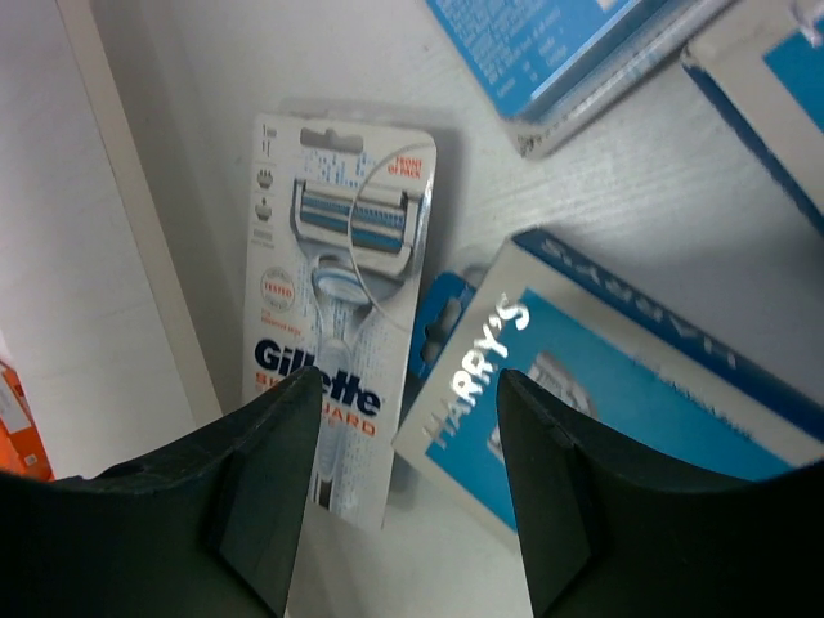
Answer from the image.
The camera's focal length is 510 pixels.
Q: If the blue-and-white box at (756, 61) were picked up and set down at the white Gillette Skinguard pack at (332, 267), which way would it have moved across the image: left or right? Format: JSON
A: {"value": "left"}
Q: Ignoring horizontal offset, is the white Gillette Skinguard pack down or up from the blue-and-white box at (756, 61) in the frame? Format: JSON
A: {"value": "down"}
